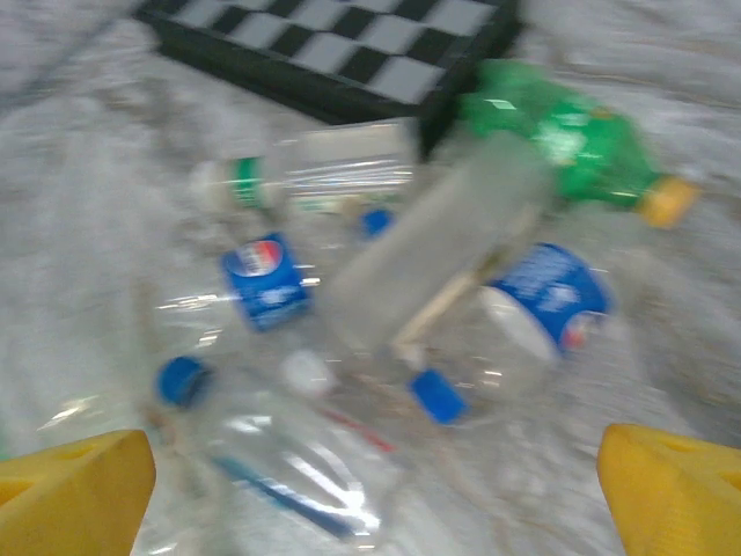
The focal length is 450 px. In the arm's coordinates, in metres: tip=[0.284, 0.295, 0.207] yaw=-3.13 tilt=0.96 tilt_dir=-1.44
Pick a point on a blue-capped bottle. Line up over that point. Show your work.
Blue-capped bottle: pixel (498, 342)
Where the gripper would land: (435, 499)
Error right in the image ≈ 0.042 m
Error up in the image ≈ 0.071 m
Image right, in the arm's axes = (cos(yaw), sin(yaw)) = (cos(-3.13), sin(-3.13)) = (-1.000, -0.012)
Image up, in the arm's axes = (-sin(yaw), cos(yaw)) = (0.012, -1.000)
Move = error right × image right + error up × image up = 0.042 × (-1.000, -0.012) + 0.071 × (0.012, -1.000) = (-0.041, -0.072) m
Target = tip + move = (0.284, 0.295) + (-0.041, -0.072) = (0.243, 0.223) m
Distance to move = √((-0.041)² + (-0.072)²) = 0.083 m
Already lined up (within 0.02 m)? 0.083 ≥ 0.02, so no
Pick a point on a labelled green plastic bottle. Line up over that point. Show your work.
Labelled green plastic bottle: pixel (598, 153)
Where the gripper would land: (435, 499)
Error right in the image ≈ 0.118 m
Error up in the image ≈ 0.183 m
Image right, in the arm's axes = (cos(yaw), sin(yaw)) = (cos(-3.13), sin(-3.13)) = (-1.000, -0.012)
Image up, in the arm's axes = (-sin(yaw), cos(yaw)) = (0.012, -1.000)
Move = error right × image right + error up × image up = 0.118 × (-1.000, -0.012) + 0.183 × (0.012, -1.000) = (-0.116, -0.184) m
Target = tip + move = (0.284, 0.295) + (-0.116, -0.184) = (0.168, 0.111) m
Distance to move = √((-0.116)² + (-0.184)²) = 0.218 m
Already lined up (within 0.02 m)? 0.218 ≥ 0.02, so no
